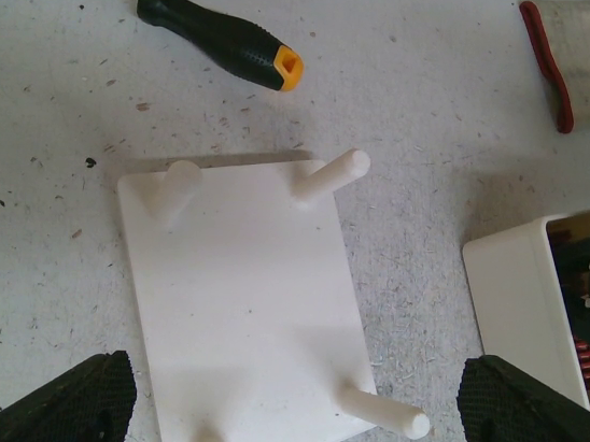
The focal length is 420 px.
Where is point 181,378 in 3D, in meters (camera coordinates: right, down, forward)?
(-0.054, 0.075, 0.199)

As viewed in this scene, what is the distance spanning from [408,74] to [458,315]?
18.4 centimetres

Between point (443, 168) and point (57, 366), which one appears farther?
point (443, 168)

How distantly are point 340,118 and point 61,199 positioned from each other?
6.98 inches

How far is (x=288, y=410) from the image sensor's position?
0.22 meters

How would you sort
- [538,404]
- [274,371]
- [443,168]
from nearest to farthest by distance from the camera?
[538,404] < [274,371] < [443,168]

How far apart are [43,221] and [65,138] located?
0.04m

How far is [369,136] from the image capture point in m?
0.30

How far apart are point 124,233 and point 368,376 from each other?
0.510ft

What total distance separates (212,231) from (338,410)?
4.71 inches

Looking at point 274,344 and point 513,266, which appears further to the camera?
point 513,266

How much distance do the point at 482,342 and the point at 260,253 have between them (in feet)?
0.61

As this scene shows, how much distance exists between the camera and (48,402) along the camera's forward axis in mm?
66

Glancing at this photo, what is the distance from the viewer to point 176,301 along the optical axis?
8.08 inches

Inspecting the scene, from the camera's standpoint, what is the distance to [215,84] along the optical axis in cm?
25.3

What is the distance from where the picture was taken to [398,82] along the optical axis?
1.043 feet

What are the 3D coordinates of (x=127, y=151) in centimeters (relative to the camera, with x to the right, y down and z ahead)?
(-8.9, -3.7, 22.4)

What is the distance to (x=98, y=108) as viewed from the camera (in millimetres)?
222

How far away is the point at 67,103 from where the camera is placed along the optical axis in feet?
0.71

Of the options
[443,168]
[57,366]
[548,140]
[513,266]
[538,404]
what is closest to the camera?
[538,404]

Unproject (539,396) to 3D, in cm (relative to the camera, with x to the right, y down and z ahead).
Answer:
(4.0, 2.9, 6.8)

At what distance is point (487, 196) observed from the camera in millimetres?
334

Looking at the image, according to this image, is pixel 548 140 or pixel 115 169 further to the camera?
pixel 548 140
